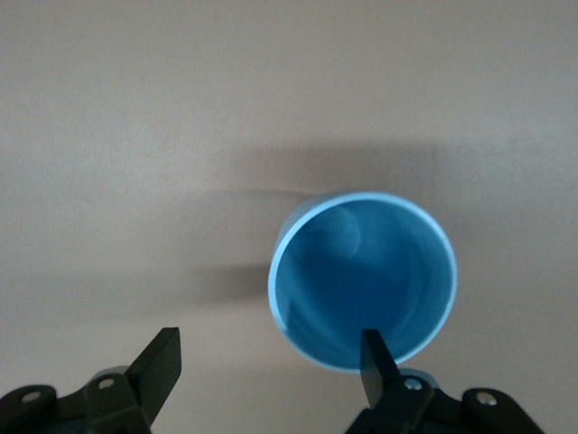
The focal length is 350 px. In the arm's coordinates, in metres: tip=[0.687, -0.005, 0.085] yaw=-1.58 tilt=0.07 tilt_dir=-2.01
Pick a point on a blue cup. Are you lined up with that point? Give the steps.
Blue cup: pixel (364, 259)
Where the gripper would land: (269, 296)
Offset right in the image: about 0.064 m
Offset up in the image: about 0.028 m
Image right, in the arm's axes = (cos(yaw), sin(yaw)) = (cos(-1.58), sin(-1.58)) = (-0.009, -1.000)
Image up, in the arm's axes = (-sin(yaw), cos(yaw)) = (1.000, -0.009)
Move = offset right * image right + offset up * image up = 0.064 * (-0.009, -1.000) + 0.028 * (1.000, -0.009) = (0.027, -0.064) m
Goal = tip + move = (0.687, -0.005) + (0.027, -0.064) = (0.714, -0.069) m
Distance to move = sqrt(0.027^2 + (-0.064)^2) = 0.069 m
Lined up (within 0.02 m)? 0.069 >= 0.02, so no
